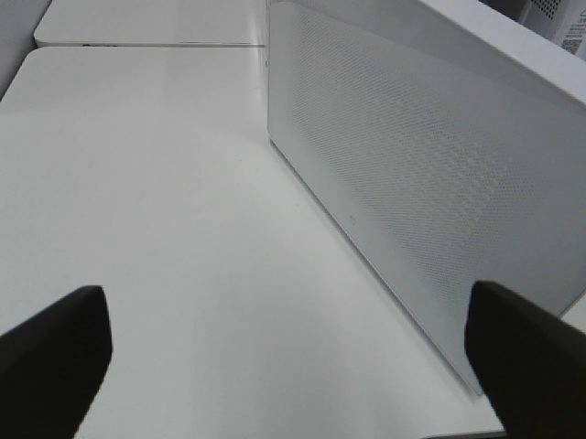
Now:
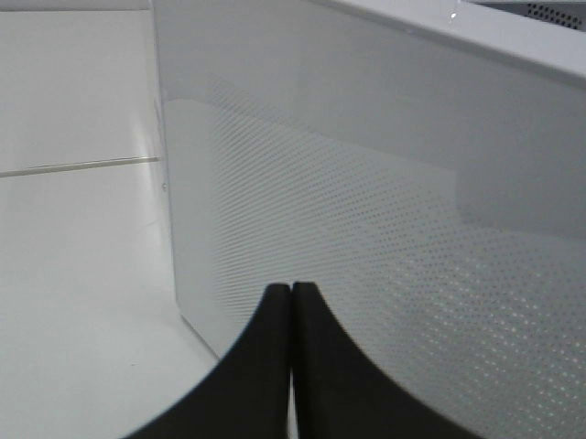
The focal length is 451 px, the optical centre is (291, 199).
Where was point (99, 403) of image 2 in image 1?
[220, 174]
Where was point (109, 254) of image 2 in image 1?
[228, 102]
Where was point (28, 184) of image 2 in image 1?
[178, 53]
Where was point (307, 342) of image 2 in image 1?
on the gripper
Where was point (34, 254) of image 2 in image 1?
[184, 96]
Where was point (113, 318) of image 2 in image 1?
[229, 137]
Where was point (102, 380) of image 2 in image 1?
[222, 164]
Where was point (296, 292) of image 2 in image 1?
on the gripper
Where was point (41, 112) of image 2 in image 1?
[185, 3]
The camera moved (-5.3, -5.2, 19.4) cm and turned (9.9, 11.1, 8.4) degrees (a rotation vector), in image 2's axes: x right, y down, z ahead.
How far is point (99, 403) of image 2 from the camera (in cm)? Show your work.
In image 1: (220, 174)
Lens distortion: small
Without the rotation = (220, 174) rotated by (-9.9, -11.1, -8.4) degrees = (128, 271)
Disparity in y = 271 - 403 = -132 px
Pixels from centre = 271 - 199 = 72 px
Depth = (focal length * move down - pixels from centre * move ahead) / disparity = (451 * (-5.2) - 72 * 19.4) / (-132) = (-2345.2 - 1396.8) / (-132) = -3742 / (-132) = 28.3 cm
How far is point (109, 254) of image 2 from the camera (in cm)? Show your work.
In image 1: (228, 102)
Lens distortion: small
Without the rotation = (228, 102) rotated by (-9.9, -11.1, -8.4) degrees = (129, 196)
Disparity in y = 196 - 254 = -58 px
Pixels from centre = 196 - 199 = -3 px
Depth = (focal length * move down - pixels from centre * move ahead) / disparity = (451 * (-5.2) - (-3) * 19.4) / (-58) = (-2345.2 - (-58.2)) / (-58) = -2287 / (-58) = 39.4 cm
